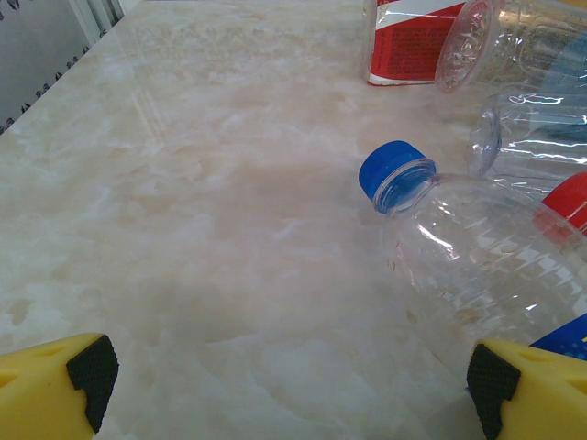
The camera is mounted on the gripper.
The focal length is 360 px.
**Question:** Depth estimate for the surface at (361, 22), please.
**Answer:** About 0.338 m

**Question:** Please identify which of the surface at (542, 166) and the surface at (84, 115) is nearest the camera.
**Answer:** The surface at (542, 166)

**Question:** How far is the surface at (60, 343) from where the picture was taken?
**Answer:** About 0.084 m

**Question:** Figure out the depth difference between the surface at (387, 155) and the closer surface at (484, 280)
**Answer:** About 0.041 m

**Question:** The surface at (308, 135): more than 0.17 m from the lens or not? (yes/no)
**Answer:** Yes

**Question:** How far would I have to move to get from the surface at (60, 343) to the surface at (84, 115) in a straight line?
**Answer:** About 0.241 m

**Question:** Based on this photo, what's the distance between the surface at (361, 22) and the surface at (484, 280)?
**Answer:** About 0.306 m

